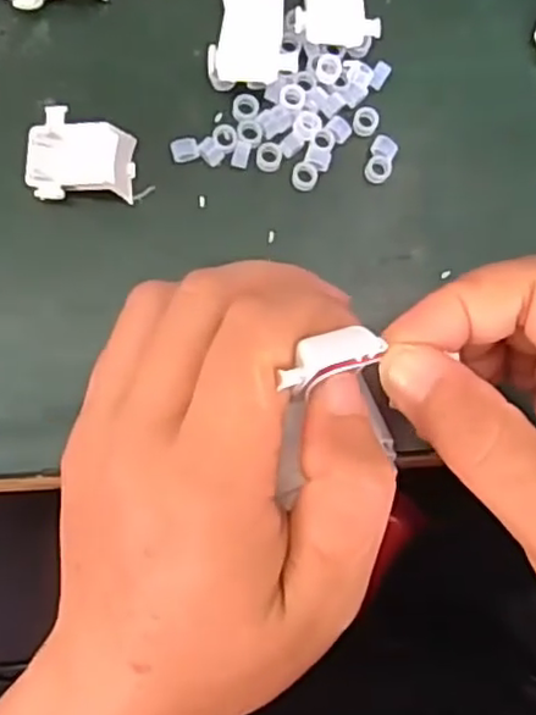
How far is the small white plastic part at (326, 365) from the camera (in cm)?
18.7
